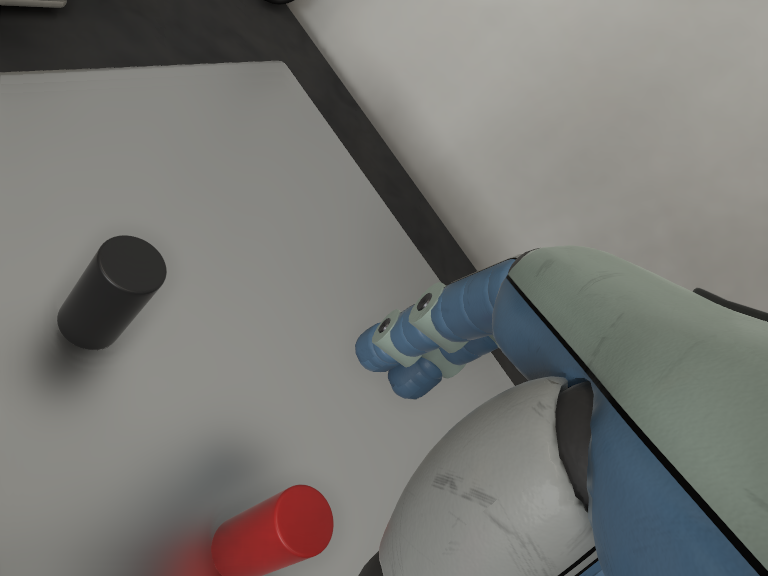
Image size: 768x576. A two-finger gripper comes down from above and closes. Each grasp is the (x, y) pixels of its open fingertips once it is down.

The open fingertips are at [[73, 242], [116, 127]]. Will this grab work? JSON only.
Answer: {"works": false, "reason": "misses"}

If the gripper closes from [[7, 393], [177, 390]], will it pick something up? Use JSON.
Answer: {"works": false, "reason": "misses"}

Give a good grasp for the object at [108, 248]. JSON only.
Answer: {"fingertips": [[33, 271], [159, 347]]}

